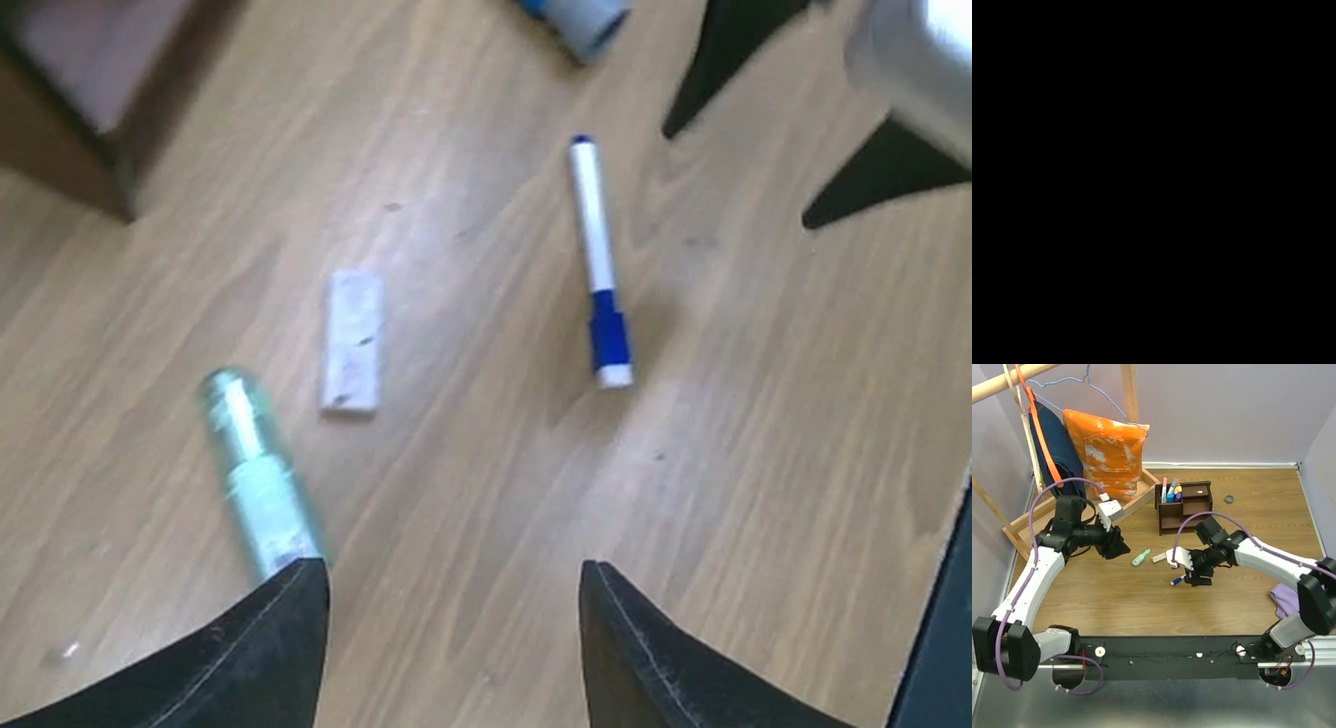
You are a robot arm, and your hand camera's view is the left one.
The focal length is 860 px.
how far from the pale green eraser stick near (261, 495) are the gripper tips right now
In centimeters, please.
17.3
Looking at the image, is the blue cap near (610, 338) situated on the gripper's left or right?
right
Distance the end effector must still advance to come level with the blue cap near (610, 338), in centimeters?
18.4
